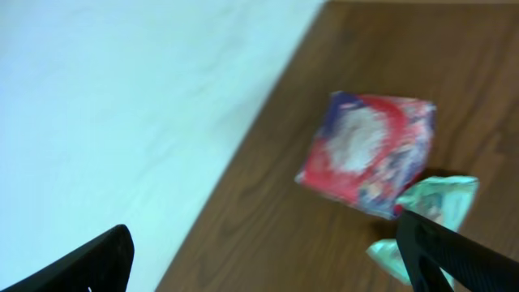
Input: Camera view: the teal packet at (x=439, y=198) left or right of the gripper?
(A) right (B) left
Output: (A)
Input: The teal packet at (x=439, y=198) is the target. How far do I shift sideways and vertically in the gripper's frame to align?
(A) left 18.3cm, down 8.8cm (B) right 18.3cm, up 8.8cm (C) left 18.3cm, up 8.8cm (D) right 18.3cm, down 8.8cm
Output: (D)
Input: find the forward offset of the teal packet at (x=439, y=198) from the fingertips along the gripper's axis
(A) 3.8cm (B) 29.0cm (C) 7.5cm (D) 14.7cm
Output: (D)
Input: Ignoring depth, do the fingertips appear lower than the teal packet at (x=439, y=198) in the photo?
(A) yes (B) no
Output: (A)
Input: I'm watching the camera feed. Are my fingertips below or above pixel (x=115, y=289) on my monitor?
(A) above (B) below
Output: (A)
